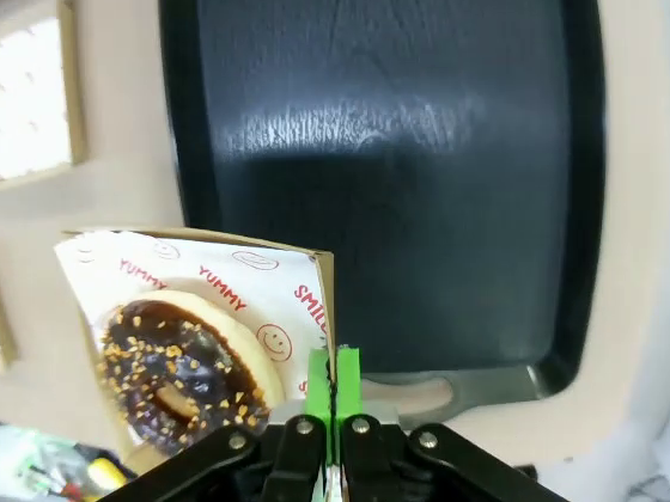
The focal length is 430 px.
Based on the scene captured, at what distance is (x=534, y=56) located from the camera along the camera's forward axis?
25.0cm

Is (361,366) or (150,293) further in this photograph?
(361,366)

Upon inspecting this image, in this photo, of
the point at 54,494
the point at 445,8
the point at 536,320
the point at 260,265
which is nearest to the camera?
the point at 260,265

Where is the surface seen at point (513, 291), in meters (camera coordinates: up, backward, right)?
(-0.030, -0.305, 0.134)

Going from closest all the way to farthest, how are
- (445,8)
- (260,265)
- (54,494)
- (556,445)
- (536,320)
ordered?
(260,265), (445,8), (536,320), (556,445), (54,494)

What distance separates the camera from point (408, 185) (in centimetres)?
28.7

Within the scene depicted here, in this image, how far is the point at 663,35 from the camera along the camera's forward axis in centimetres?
23.1

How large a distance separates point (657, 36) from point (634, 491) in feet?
7.05

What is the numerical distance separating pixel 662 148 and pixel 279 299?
310mm

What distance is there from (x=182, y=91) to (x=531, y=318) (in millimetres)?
305

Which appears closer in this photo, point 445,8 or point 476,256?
point 445,8

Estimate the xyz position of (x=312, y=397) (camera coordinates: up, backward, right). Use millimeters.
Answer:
(-43, -122, -6)

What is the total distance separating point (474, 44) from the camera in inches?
9.94

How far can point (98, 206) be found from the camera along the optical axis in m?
0.32

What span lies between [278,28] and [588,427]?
0.44 meters

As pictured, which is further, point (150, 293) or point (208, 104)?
point (208, 104)

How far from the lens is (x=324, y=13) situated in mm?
255

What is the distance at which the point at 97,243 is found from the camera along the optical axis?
0.512 ft

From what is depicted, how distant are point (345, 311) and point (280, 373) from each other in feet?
0.54

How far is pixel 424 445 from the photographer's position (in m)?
0.10

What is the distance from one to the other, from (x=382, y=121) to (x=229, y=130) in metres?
0.10

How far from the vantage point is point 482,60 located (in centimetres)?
25.5

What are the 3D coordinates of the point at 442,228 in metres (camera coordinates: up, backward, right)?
(0.015, -0.294, 0.074)
